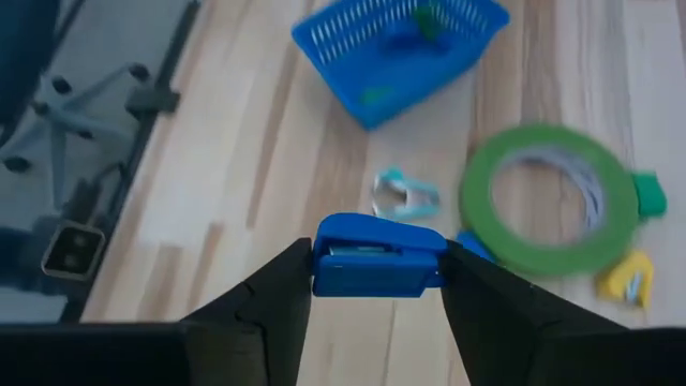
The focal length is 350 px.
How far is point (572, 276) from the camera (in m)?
0.260
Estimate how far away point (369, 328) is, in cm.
27.1
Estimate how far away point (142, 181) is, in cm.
34.8
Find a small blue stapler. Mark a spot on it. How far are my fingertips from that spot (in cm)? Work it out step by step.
Where the fingertips would meet: at (379, 255), depth ≈ 10.9 cm
Small blue stapler: at (377, 255), depth ≈ 9.7 cm
Forward = object depth − fingertip depth = 9.7 − 10.9 = -1.2 cm
Right of the fingertips ≈ -0.2 cm
Down from the fingertips ≈ -0.2 cm
Total distance = √(forward² + right² + down²) = √((-1.2)² + (-0.2)² + (-0.2)²) = 1.2 cm
